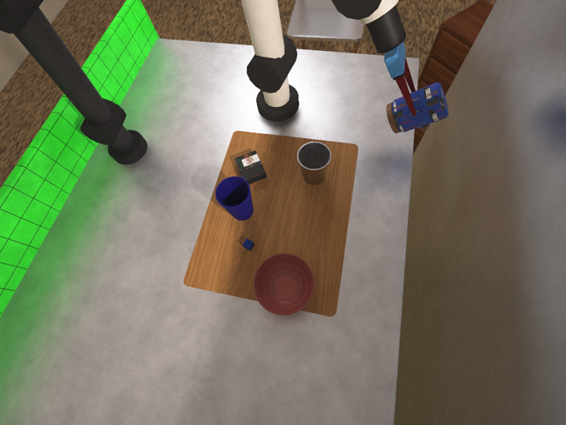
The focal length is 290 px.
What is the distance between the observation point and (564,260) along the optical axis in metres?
0.40

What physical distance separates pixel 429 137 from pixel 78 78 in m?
1.17

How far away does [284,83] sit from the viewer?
2.651ft

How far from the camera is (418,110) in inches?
26.62

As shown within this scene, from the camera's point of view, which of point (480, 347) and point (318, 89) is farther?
point (318, 89)

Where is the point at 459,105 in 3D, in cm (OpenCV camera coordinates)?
(54.6, -33.1, 90.4)

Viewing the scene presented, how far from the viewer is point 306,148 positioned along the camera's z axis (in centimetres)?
74.5

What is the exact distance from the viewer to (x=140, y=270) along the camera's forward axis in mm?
743

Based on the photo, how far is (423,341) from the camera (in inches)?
33.94

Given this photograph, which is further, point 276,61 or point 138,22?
point 138,22

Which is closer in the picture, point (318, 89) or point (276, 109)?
point (276, 109)

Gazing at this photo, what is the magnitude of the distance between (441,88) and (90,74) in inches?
37.39

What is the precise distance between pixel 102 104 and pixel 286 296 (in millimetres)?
648

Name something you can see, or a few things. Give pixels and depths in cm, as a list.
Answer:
- jar [424, 108]: 66.8 cm
- box [250, 167]: 80.4 cm
- cup [235, 196]: 76.3 cm
- bowl [284, 284]: 69.1 cm

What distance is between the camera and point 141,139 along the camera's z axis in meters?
0.87

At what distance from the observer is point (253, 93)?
949mm

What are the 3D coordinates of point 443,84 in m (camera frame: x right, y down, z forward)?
(0.793, -0.629, 1.441)

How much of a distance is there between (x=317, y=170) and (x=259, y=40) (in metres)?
0.33
